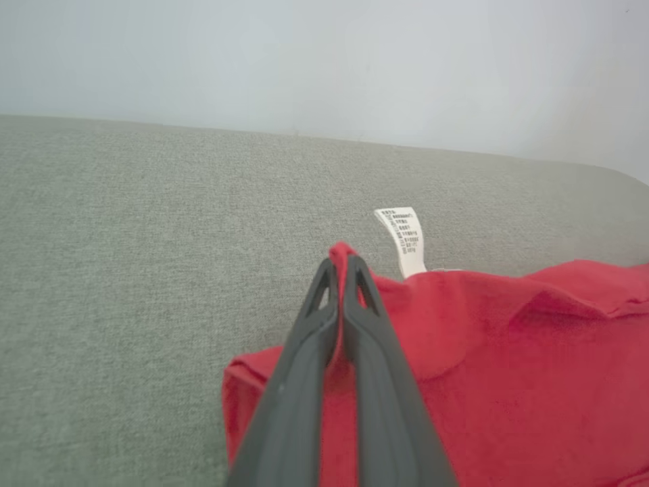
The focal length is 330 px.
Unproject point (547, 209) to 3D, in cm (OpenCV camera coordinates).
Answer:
(23.8, -3.7, 34.1)

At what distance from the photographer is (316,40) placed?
1.393 feet

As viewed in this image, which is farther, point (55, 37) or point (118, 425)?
point (55, 37)

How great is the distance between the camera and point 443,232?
10.14 inches

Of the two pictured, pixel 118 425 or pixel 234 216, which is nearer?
pixel 118 425

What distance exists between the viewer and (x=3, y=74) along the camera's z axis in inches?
14.27

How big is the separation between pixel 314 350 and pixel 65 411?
111 millimetres

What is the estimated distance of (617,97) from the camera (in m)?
0.60

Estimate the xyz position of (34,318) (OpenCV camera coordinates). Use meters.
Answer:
(-0.126, 0.032, 0.141)

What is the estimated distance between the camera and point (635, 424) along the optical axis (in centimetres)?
17.2

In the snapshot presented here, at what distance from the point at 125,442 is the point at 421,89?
0.54 m

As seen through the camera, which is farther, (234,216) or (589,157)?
(589,157)

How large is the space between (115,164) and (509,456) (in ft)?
0.96

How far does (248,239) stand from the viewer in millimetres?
202

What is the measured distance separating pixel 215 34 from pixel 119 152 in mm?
233

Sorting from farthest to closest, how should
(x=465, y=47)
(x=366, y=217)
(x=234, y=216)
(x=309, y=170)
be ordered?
1. (x=465, y=47)
2. (x=309, y=170)
3. (x=366, y=217)
4. (x=234, y=216)

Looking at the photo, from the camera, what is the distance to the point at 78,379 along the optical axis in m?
0.13

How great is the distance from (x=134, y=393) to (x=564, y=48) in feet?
2.32

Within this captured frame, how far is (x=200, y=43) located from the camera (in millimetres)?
396

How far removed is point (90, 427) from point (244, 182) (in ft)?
0.57

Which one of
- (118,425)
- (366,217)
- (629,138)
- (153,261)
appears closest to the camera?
(118,425)

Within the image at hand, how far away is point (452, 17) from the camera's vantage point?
444mm

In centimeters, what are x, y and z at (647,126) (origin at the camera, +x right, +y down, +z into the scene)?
(70.6, -25.8, 67.3)
